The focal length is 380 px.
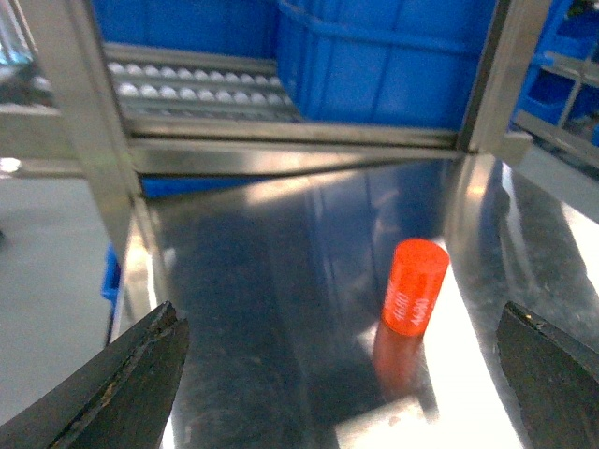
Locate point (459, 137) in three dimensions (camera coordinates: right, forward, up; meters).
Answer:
(0.282, 0.700, 0.178)

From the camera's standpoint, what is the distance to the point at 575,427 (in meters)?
0.07

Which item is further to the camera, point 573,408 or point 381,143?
point 381,143

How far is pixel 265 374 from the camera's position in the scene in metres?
0.33

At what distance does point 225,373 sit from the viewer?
0.33 m

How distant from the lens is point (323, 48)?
0.60m

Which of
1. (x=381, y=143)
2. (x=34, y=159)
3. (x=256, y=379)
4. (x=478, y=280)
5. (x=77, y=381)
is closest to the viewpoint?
(x=77, y=381)

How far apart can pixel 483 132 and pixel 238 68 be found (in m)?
0.61

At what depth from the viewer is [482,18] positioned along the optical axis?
2.049 feet

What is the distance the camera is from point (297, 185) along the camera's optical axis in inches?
23.05

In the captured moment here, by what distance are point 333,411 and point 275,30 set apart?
983 millimetres

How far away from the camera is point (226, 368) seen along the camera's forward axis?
0.33 metres

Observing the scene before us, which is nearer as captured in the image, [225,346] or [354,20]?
[225,346]

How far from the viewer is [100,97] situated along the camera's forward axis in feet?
1.52

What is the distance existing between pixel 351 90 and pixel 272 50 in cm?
48.3

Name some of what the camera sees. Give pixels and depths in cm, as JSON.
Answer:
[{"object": "capacitor", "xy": [414, 287], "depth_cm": 32.0}]

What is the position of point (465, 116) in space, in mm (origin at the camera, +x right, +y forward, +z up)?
(285, 677, 211)

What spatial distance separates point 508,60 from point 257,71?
0.60 metres
